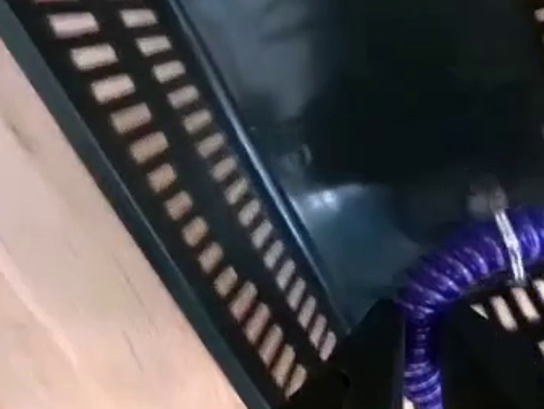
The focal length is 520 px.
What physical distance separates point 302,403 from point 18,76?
0.138m

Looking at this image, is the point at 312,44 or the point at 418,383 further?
the point at 312,44

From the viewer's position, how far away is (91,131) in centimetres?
11.2

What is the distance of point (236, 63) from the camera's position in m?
0.149

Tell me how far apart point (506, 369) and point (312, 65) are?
10.1cm

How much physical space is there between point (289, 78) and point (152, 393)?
121 mm

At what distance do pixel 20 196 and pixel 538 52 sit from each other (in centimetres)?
15.7

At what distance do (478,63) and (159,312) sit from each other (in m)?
0.127

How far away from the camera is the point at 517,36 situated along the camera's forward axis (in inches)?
5.25

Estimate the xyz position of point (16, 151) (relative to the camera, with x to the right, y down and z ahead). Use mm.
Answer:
(-73, -15, 172)

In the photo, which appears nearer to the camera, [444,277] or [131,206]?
[444,277]

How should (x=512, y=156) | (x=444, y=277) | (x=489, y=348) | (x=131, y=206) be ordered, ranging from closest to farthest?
(x=489, y=348), (x=444, y=277), (x=131, y=206), (x=512, y=156)

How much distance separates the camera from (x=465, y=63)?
13.8cm

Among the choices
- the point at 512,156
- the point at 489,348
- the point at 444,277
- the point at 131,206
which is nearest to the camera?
the point at 489,348

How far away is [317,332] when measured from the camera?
0.505ft

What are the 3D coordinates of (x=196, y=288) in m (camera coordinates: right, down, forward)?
(-0.016, 0.019, 0.121)

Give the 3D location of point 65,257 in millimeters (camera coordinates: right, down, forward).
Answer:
(-64, 17, 181)

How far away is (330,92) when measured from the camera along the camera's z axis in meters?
0.147

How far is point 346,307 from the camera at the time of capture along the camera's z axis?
0.165 meters

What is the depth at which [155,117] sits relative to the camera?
0.422ft

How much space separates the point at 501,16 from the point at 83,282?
0.493 feet

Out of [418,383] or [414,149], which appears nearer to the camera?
[418,383]

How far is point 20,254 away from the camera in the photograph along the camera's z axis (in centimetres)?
18.3
